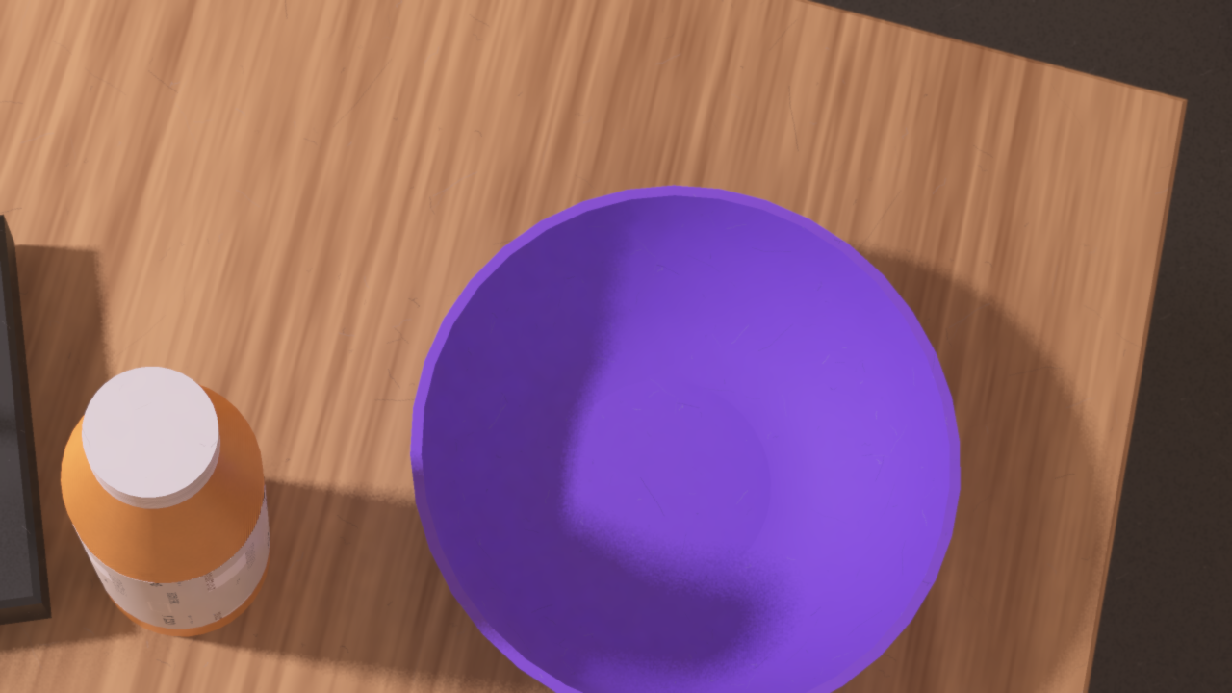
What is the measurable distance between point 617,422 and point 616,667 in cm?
7.6

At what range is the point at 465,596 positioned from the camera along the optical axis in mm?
639

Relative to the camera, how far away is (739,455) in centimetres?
70.3

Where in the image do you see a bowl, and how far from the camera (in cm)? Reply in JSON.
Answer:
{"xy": [684, 449], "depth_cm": 70.2}

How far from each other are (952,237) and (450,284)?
0.154 meters

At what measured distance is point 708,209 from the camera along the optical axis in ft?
2.235

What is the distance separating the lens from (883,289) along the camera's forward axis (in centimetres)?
67.6

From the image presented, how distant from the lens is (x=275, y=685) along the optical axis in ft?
2.209

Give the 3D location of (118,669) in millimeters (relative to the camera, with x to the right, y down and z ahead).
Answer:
(-138, 90, 669)

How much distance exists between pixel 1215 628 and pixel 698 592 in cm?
105.9

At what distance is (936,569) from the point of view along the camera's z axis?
2.154 feet

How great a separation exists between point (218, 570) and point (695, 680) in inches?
5.70

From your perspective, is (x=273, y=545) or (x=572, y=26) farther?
(x=572, y=26)

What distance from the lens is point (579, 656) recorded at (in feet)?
2.177

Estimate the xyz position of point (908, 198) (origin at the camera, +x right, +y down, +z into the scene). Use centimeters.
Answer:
(8.9, -4.5, 73.5)

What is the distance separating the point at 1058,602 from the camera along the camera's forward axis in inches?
27.85

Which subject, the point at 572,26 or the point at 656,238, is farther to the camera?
the point at 572,26
